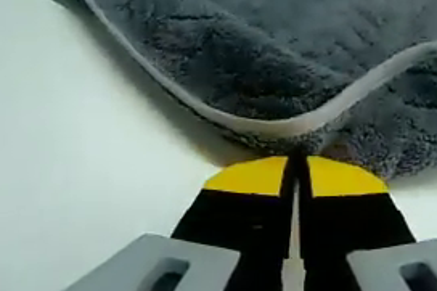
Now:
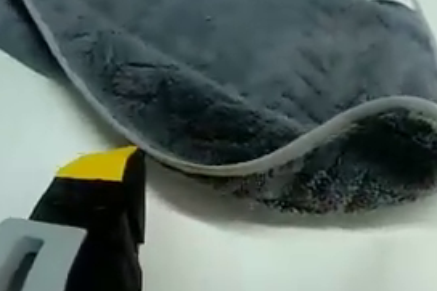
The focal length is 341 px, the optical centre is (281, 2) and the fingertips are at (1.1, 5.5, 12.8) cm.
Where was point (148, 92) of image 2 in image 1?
[192, 45]
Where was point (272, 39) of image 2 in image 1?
out of view
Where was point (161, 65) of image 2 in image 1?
[206, 16]
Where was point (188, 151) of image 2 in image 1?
[234, 107]
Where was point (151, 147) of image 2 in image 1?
[198, 103]
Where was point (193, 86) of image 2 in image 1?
[240, 38]
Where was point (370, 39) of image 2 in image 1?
[423, 0]
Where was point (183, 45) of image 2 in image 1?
out of view
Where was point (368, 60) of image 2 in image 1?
[421, 21]
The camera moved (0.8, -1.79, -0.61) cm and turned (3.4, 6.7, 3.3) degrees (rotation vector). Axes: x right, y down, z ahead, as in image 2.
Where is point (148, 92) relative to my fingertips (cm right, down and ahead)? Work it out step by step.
Same point in image 1: (192, 45)
Lens distortion: too large to triangulate
Depth by eye ~ 15.3 cm
Right of the camera ~ -6.5 cm
Down from the camera ~ 4.4 cm
Offset = (right, down, depth) - fingertips = (-6.5, 4.4, 15.3) - (1.1, 5.5, 12.8) = (-7.6, -1.1, 2.5) cm
Would closing now pinch that exact spot? no
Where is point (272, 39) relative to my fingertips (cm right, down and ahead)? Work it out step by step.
Same point in image 1: out of view, so can't triangulate
Depth by eye ~ 22.2 cm
Right of the camera = (x - centre x) * depth / focal length = (272 - 281) * 22.2 / 341 = -0.6 cm
Down from the camera = (y - centre y) * depth / focal length = (39 - 2) * 22.2 / 341 = 2.4 cm
Offset = (right, down, depth) - fingertips = (-0.6, 2.4, 22.2) - (1.1, 5.5, 12.8) = (-1.7, -3.1, 9.4) cm
Would closing now pinch that exact spot? no
